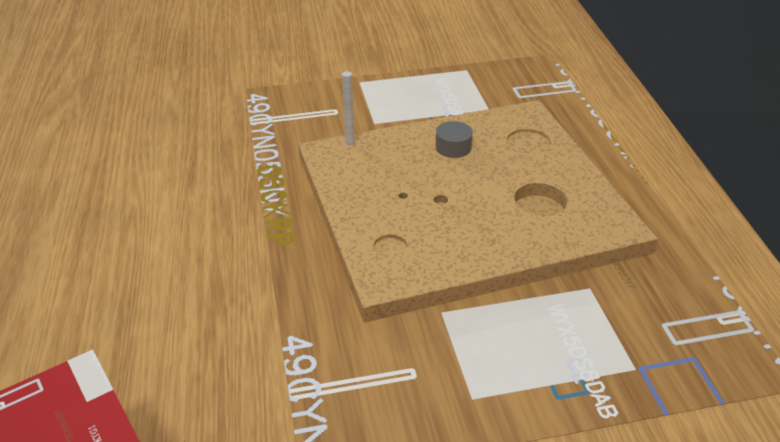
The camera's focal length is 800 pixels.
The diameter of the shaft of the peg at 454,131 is 2.8 cm.
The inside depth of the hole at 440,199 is 0.7 cm.
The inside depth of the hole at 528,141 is 0.3 cm.
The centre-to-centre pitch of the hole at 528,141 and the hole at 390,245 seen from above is 16.3 cm.
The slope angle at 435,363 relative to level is 0 degrees.
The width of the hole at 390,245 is 2.3 cm.
